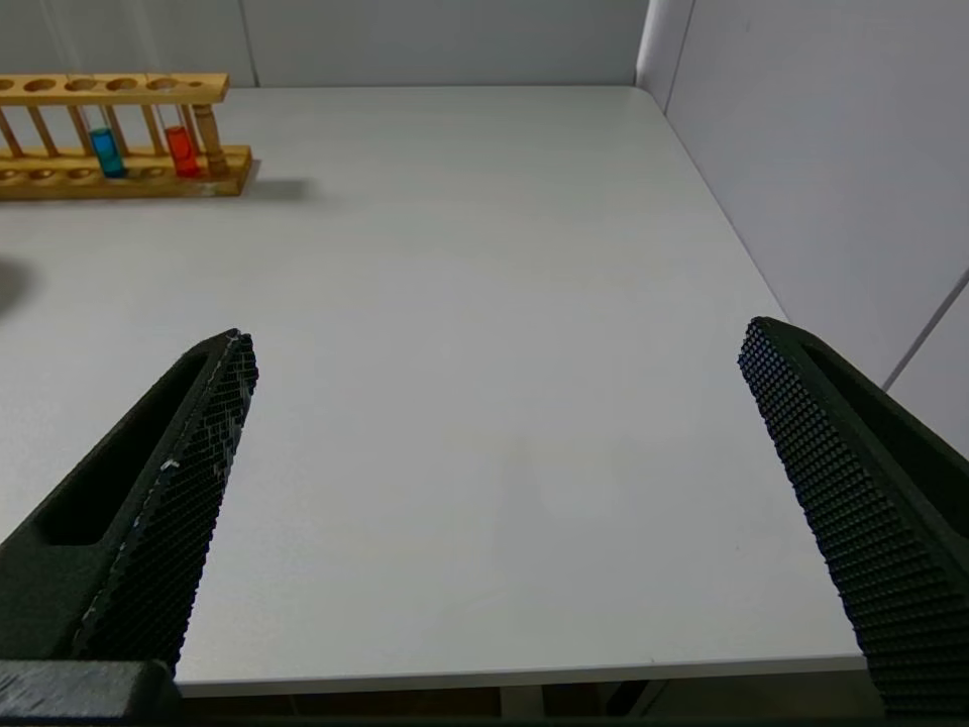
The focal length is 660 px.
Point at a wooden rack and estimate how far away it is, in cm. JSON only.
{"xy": [41, 170], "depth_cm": 53.5}
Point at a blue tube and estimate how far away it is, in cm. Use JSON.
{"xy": [104, 142], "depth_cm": 50.9}
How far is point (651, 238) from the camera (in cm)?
50.5
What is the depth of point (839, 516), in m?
0.094
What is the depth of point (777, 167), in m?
0.450
